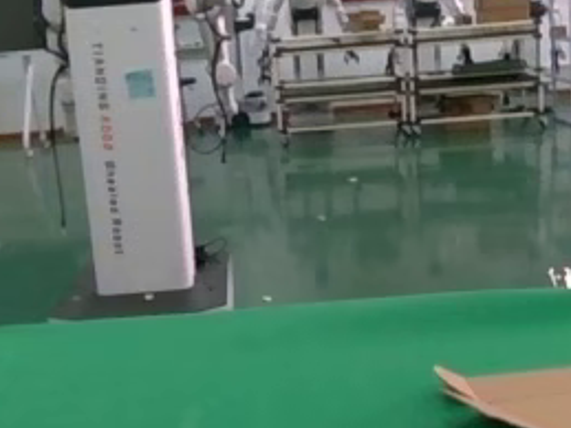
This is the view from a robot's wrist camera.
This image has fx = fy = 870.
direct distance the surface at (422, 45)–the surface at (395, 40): 0.8 ft.
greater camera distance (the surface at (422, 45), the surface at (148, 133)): The surface at (422, 45).
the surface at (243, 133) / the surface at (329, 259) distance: 8.5 ft.
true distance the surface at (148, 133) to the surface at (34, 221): 6.6 ft.
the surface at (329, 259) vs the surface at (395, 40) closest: The surface at (329, 259).
